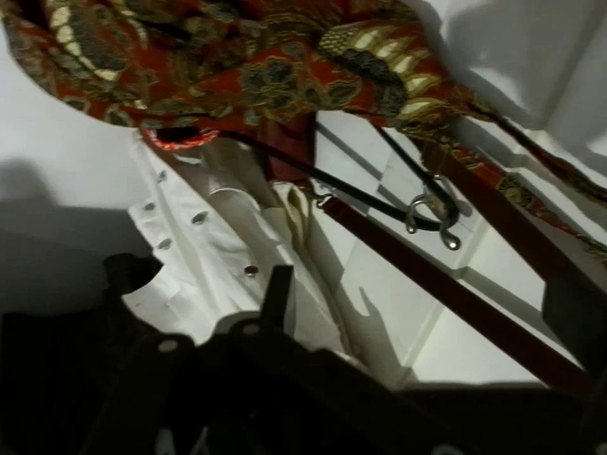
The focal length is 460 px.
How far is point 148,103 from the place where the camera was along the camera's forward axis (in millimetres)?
568

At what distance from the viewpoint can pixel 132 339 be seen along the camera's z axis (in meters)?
0.759

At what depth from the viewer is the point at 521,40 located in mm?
370

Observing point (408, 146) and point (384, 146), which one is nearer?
point (408, 146)

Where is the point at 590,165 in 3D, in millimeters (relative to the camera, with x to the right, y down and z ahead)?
(216, -47, 337)

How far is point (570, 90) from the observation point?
349mm

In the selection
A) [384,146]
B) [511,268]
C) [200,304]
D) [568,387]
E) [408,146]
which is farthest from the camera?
[200,304]

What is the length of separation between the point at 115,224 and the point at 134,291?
0.270 m

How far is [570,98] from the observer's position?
34.8 cm

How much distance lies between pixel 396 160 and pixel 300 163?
0.112m

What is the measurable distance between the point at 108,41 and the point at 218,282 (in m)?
0.297

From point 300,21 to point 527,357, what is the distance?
0.343m

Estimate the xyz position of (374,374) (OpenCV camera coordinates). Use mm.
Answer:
(83, 173, 538)

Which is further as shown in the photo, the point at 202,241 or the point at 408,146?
the point at 202,241

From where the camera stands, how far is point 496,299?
412 millimetres

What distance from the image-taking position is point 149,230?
0.753 metres

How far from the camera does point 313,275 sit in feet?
2.001

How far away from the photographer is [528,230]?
0.335 meters

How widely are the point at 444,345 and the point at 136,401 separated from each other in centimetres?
42.1

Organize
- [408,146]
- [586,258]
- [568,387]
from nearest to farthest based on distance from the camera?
1. [568,387]
2. [586,258]
3. [408,146]

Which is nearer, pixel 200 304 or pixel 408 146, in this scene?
pixel 408 146

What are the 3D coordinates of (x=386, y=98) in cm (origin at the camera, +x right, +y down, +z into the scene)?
(7.2, -11.1, 39.8)

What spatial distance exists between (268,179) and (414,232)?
31.4cm
